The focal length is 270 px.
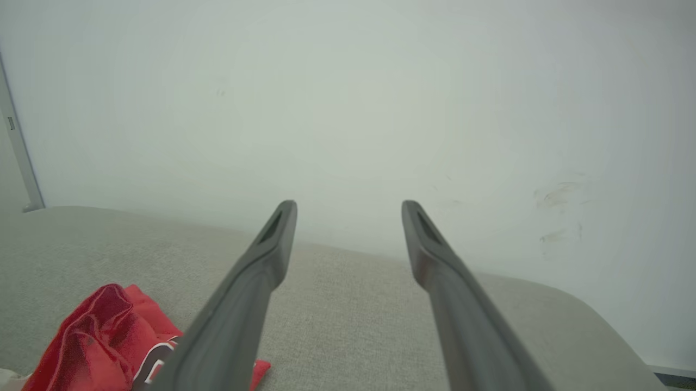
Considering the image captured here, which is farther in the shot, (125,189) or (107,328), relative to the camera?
(125,189)

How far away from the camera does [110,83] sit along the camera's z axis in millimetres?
651

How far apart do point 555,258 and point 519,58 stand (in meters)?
0.424

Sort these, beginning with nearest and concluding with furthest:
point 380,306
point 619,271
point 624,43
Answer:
point 380,306 < point 624,43 < point 619,271

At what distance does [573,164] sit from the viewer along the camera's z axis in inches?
19.87

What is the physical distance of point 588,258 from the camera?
1.803ft

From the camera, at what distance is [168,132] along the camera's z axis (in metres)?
0.658

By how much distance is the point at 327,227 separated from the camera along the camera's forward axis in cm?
64.6

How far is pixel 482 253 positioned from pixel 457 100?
0.342 meters

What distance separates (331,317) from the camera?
315 mm

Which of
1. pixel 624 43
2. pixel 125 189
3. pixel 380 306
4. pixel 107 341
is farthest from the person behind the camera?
pixel 125 189

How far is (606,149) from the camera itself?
485 mm

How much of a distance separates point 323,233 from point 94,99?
70.7 cm

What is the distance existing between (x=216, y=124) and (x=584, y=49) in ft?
2.495

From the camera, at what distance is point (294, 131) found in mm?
593

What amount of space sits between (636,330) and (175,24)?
4.190ft

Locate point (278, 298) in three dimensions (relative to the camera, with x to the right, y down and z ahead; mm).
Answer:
(-87, 136, 336)

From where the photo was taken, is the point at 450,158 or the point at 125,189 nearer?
the point at 450,158

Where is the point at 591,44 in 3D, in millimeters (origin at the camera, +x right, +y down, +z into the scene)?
(435, -262, 445)

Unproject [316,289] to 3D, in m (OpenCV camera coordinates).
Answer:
(-0.041, 0.133, 0.361)

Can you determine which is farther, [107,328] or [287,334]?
[287,334]

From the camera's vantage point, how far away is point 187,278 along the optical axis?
357mm

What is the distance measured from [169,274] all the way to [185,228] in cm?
16.4
